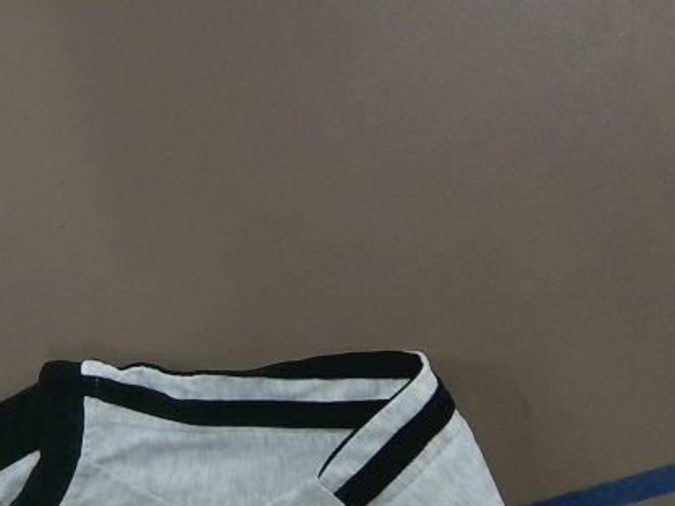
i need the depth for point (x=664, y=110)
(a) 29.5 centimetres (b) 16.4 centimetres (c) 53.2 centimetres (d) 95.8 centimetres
a
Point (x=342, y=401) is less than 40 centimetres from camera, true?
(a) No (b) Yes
b
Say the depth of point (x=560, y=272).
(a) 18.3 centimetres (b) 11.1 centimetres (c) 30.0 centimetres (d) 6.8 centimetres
c
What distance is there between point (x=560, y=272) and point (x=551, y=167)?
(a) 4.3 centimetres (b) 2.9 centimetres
a
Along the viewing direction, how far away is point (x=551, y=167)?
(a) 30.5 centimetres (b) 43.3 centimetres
a
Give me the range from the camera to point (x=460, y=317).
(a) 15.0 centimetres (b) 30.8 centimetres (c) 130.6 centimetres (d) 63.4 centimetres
b
